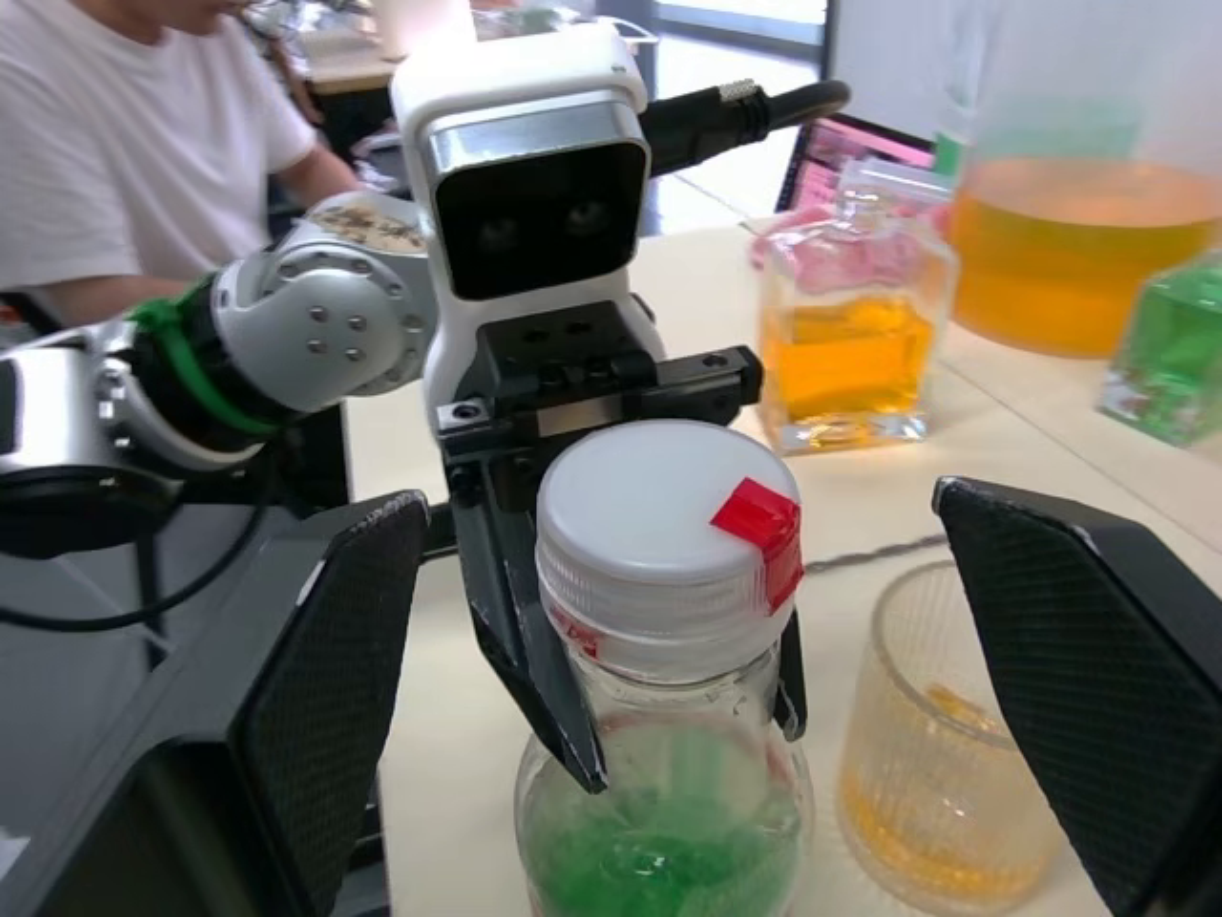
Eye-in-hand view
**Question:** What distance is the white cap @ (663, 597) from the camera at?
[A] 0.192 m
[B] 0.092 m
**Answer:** B

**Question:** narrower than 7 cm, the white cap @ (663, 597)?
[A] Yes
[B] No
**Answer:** A

